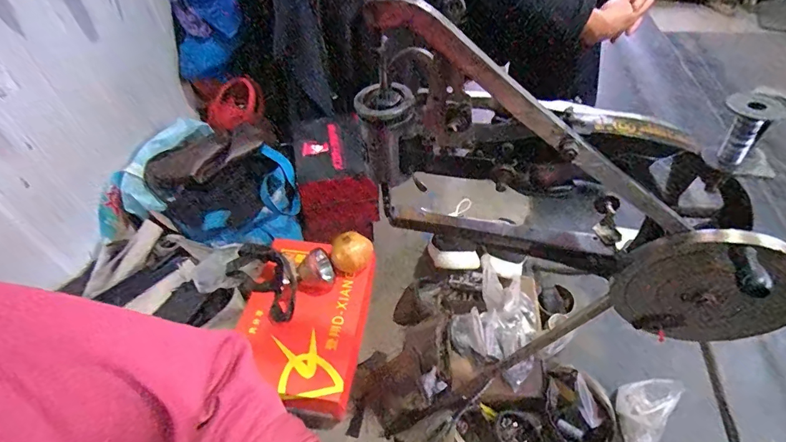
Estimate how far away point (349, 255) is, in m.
0.796
